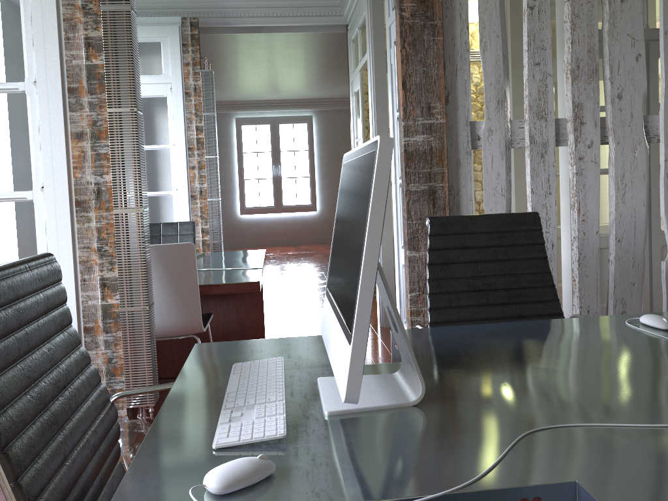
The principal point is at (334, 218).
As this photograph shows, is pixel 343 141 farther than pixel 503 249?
Yes

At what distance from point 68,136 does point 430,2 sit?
5.06 ft

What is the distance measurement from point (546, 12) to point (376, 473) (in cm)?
216

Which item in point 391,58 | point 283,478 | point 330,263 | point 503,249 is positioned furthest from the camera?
point 391,58

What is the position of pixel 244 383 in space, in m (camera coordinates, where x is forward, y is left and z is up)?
(1.19, 0.19, -0.34)

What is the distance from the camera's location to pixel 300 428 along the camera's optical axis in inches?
38.7

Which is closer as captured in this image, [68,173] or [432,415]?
[432,415]

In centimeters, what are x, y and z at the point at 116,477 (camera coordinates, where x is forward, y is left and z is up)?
(134, 51, -60)

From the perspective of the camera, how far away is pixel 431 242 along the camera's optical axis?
205 cm

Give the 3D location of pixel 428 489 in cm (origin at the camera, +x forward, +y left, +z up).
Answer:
(77, -13, -36)

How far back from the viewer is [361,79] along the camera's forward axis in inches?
206

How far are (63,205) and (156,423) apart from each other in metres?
1.54

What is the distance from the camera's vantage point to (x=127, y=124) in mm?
2281

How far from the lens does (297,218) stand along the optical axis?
39.6 feet

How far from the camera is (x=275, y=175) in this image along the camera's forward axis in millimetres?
11868

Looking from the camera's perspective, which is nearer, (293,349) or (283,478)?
(283,478)

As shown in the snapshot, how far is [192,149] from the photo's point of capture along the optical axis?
17.7 feet

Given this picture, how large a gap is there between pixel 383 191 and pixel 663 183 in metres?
2.11

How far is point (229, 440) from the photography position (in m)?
0.93

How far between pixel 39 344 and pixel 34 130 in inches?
56.4

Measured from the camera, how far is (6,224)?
7.59 feet

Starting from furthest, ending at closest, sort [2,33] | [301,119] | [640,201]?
[301,119], [640,201], [2,33]

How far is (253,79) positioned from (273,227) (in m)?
3.50
